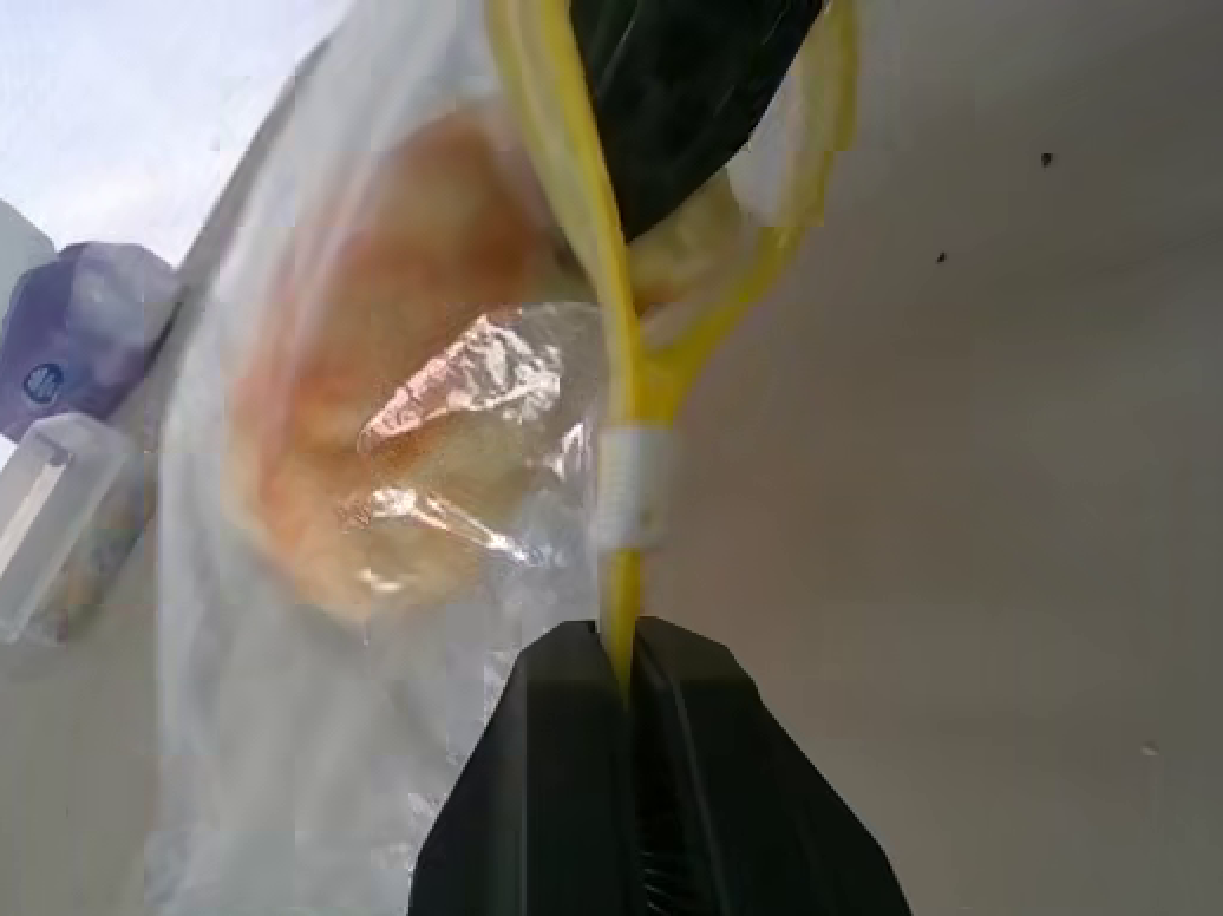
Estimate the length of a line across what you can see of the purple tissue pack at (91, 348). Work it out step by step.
Actual span: about 9.5 cm
Edges: (6, 320), (147, 367)
Span in the image = sqrt((147 - 6)^2 + (367 - 320)^2) = 149 px
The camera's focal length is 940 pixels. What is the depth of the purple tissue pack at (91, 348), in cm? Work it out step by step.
Distance from the camera = focal length * actual span / span in the image = 940 * 9.5 / 149 = 59.9 cm
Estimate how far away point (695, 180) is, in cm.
10.0
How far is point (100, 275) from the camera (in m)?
0.578
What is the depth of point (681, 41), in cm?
9.4
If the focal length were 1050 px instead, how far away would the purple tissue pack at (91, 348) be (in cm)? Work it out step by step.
Distance from the camera = focal length * actual span / span in the image = 1050 * 9.5 / 149 = 66.9 cm
